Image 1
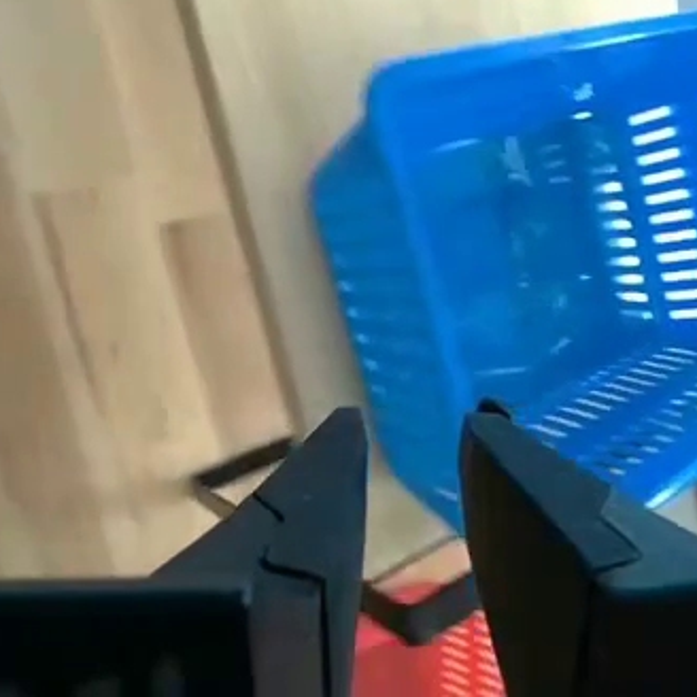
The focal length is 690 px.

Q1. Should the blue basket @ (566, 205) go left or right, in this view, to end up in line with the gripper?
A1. left

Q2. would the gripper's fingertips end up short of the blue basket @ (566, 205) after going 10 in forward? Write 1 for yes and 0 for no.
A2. 0

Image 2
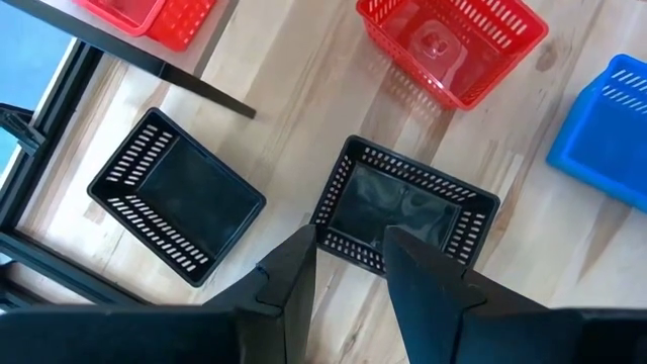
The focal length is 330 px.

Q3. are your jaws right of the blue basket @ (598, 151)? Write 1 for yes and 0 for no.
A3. 0

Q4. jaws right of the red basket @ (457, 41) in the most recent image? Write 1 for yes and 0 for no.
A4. 0

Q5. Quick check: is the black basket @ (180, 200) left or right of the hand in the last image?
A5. left

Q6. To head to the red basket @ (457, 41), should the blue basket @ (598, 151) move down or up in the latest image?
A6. up

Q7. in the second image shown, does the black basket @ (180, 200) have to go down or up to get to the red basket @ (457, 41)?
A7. up

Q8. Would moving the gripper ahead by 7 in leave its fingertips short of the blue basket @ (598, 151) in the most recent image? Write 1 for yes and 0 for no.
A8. 1

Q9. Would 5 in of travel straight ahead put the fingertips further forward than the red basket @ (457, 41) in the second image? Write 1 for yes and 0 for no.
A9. 0

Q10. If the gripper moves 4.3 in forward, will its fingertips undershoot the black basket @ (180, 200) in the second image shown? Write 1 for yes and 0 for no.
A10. 1

